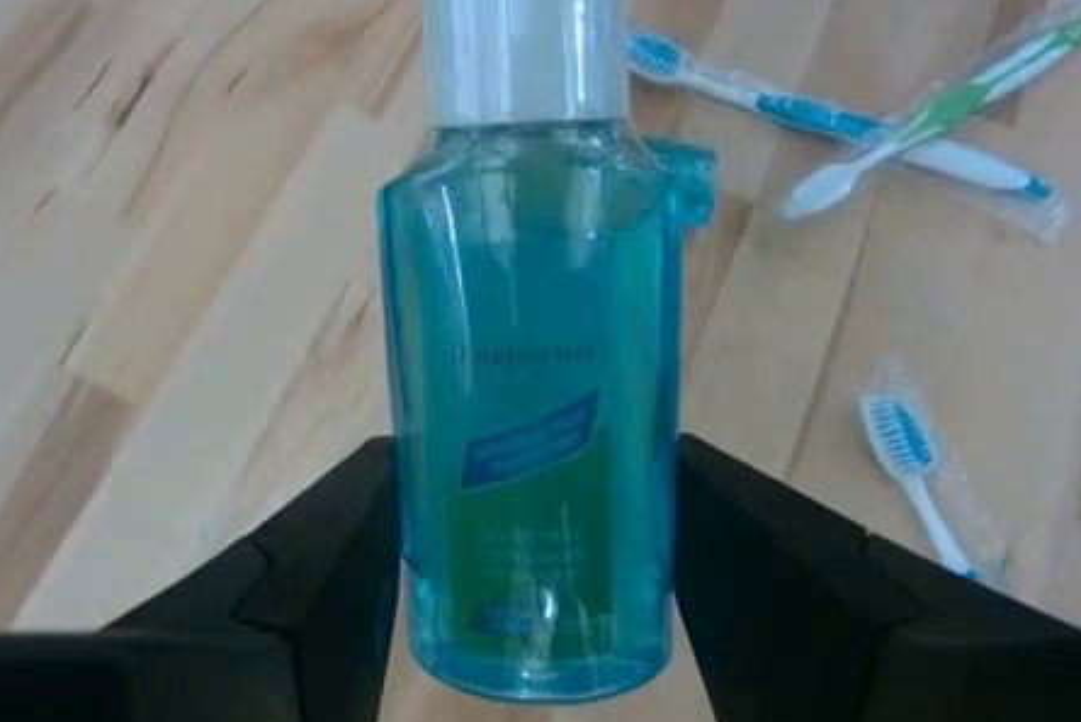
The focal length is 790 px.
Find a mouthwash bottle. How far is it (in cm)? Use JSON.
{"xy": [528, 215], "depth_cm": 8.4}
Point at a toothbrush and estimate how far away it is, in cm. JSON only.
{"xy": [895, 429], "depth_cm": 26.6}
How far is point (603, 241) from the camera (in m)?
0.085
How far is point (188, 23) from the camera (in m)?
0.349
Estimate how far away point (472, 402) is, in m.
0.089
